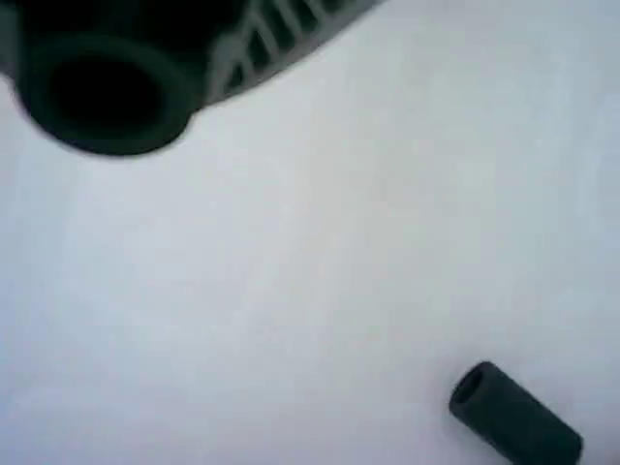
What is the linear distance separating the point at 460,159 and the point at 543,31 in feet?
0.30

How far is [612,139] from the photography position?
27.2cm

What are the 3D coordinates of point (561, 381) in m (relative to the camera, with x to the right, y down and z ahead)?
(0.164, 0.099, 0.281)

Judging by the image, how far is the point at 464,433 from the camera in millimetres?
284

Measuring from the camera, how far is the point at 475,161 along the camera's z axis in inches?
10.79

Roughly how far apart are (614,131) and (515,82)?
68 mm

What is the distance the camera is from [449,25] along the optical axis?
0.27 meters

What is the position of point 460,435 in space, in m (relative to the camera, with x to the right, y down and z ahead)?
(0.100, 0.135, 0.284)

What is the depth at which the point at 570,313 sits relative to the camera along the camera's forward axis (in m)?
0.28

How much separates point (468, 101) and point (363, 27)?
0.258ft

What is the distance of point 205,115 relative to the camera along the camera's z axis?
27.5 centimetres

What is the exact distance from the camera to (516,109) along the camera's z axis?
272mm

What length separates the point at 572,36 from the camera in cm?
26.8

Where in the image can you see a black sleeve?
(519, 417)
